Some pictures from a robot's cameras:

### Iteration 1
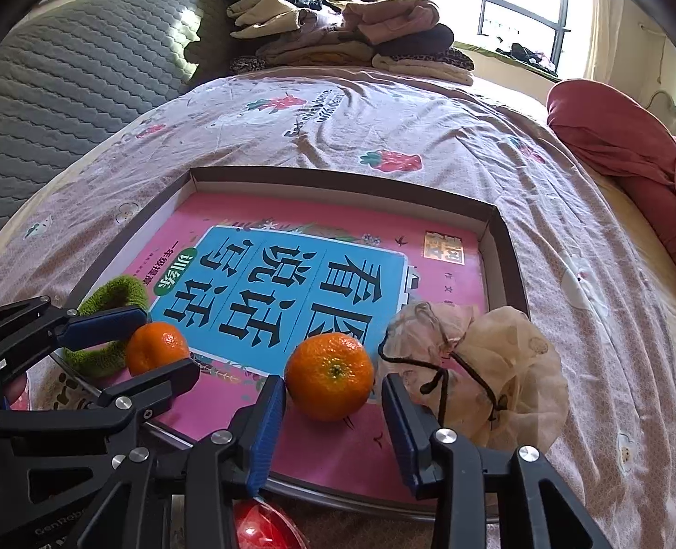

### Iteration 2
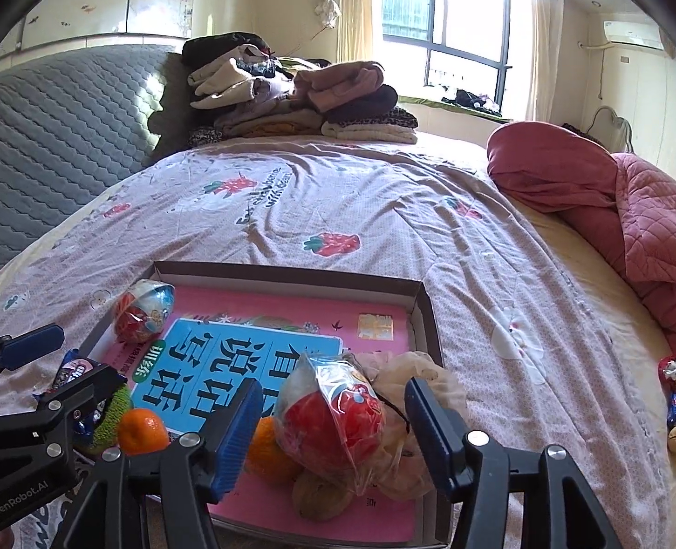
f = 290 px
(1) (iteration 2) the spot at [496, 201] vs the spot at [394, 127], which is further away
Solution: The spot at [394, 127].
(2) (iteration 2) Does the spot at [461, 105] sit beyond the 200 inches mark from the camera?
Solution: No.
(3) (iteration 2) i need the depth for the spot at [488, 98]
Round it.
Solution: Roughly 96 inches.
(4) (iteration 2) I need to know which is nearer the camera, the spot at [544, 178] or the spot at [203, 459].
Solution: The spot at [203, 459].
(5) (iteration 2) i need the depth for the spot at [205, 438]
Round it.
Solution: Roughly 3 inches.
